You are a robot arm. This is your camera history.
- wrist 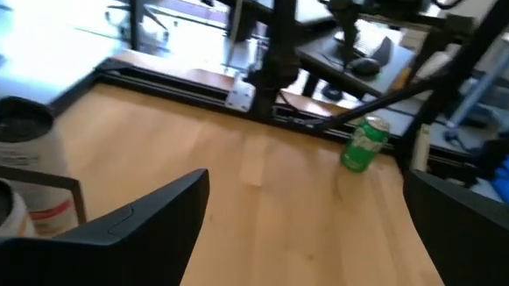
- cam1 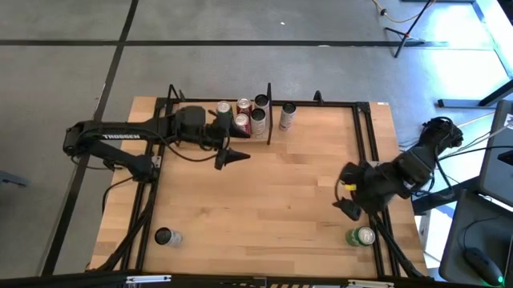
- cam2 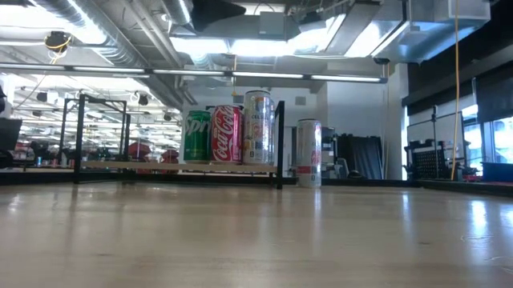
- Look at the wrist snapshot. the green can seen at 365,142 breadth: 60 mm
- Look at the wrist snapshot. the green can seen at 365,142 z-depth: 564 mm
